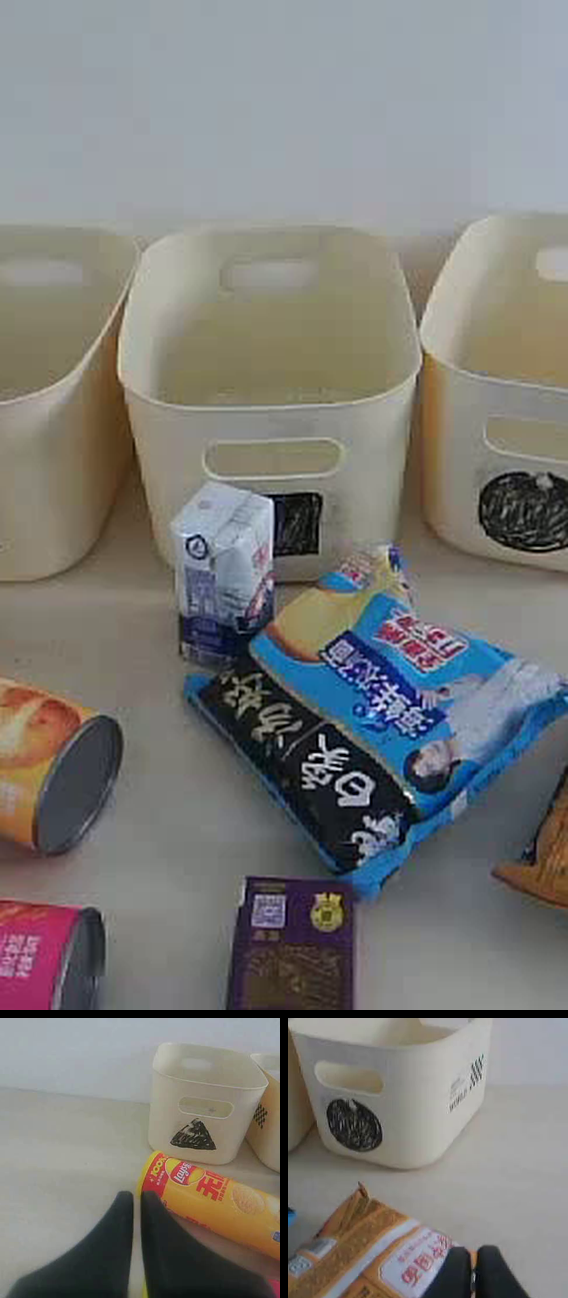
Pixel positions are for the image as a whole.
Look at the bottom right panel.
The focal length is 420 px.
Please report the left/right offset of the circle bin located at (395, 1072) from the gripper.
It comes to 7.5 cm left.
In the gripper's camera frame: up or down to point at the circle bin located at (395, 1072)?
Nudge it up.
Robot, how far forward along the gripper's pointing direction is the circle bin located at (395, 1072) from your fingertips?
It's 30.0 cm.
